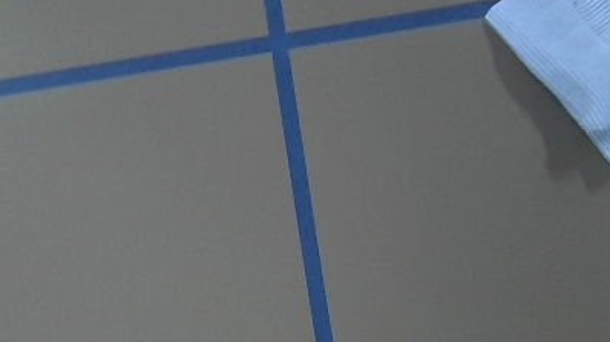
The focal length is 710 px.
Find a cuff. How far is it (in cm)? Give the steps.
Location: (598, 85)
Edge pixels: (554, 91), (607, 45)
Span in the image = √((607 − 554)² + (91 − 45)²) = 70 px
Real span ≈ 4.0 cm
Depth = focal length × real span ÷ span in the image = 710 × 4.0 ÷ 70 = 40.6 cm
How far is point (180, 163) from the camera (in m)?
0.412
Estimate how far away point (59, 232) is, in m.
0.412
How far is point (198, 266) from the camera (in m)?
0.409
